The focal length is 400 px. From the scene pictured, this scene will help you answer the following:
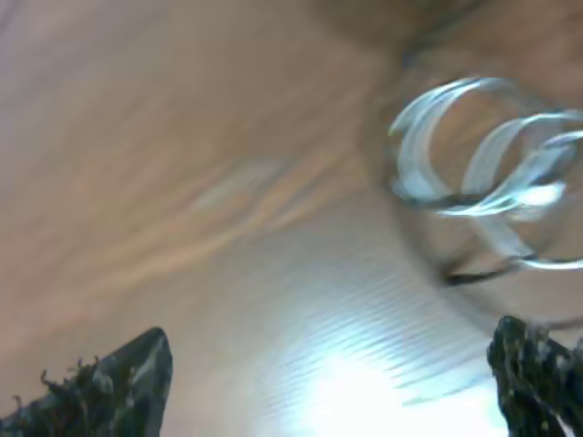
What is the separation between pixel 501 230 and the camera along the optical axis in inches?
10.28

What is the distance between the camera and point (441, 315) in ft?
0.909

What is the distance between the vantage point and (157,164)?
337 mm

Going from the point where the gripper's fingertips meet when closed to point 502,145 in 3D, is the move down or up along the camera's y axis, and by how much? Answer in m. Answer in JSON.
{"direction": "up", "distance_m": 0.084}

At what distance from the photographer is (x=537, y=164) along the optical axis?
0.251 meters

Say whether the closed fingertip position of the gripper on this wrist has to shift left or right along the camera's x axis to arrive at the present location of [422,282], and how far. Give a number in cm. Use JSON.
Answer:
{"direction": "right", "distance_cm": 8.8}

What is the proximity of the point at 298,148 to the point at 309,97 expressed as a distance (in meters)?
0.039

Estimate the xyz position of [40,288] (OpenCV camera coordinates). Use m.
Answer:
(-0.232, 0.065, 0.382)

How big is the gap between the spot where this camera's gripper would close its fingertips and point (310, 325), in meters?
0.219

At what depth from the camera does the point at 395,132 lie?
278mm

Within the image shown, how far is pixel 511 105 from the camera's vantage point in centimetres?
25.3

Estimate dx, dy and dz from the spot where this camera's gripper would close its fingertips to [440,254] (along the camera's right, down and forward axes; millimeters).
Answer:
(100, -9, 180)

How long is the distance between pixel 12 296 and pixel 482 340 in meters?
0.419

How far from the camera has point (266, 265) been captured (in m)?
0.315

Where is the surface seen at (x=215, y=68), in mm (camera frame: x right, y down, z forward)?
(-59, -119, 316)

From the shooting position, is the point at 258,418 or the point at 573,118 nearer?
the point at 573,118

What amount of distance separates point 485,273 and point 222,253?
20.0cm

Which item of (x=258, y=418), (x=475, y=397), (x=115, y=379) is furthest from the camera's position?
(x=258, y=418)

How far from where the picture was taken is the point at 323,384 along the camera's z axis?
0.307m

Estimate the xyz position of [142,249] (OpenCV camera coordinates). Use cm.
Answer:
(-12.6, 2.6, 34.7)

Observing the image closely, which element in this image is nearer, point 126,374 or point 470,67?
point 126,374

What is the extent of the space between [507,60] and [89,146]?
0.339 m

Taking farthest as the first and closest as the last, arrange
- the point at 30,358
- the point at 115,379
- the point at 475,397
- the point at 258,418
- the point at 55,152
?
1. the point at 30,358
2. the point at 55,152
3. the point at 258,418
4. the point at 475,397
5. the point at 115,379

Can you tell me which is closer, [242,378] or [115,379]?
[115,379]

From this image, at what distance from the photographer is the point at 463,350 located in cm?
27.4

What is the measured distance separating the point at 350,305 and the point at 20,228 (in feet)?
1.033

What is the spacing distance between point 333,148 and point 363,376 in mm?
175
